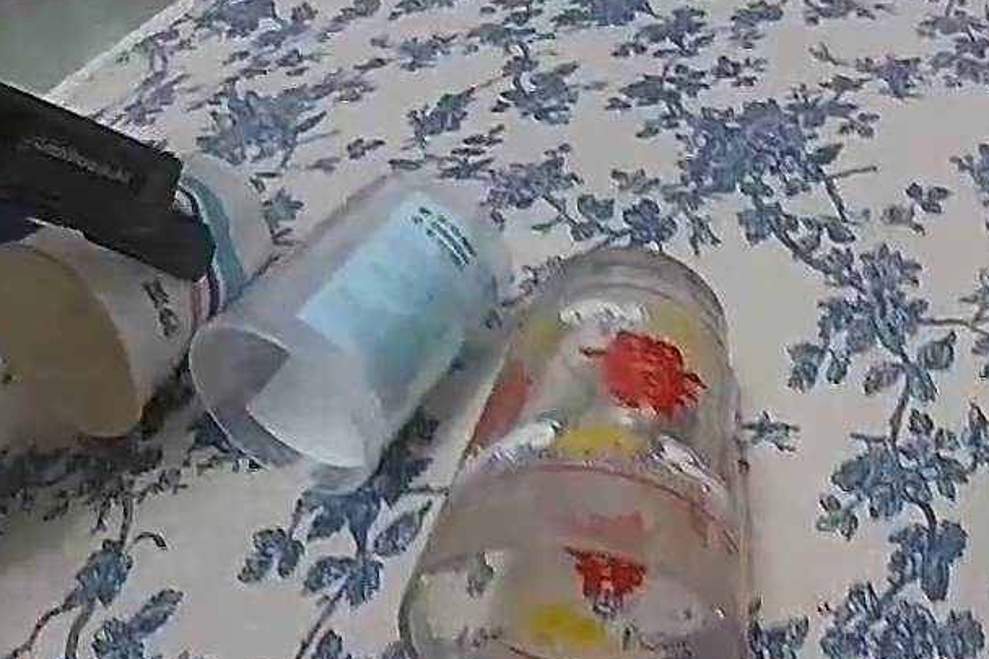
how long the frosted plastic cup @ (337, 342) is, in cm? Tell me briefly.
I'd guess 9.9 centimeters.
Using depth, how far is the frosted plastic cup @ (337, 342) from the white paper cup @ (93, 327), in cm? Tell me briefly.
roughly 8.9 centimeters
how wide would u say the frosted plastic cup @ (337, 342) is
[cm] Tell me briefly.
5.2 centimeters, roughly.
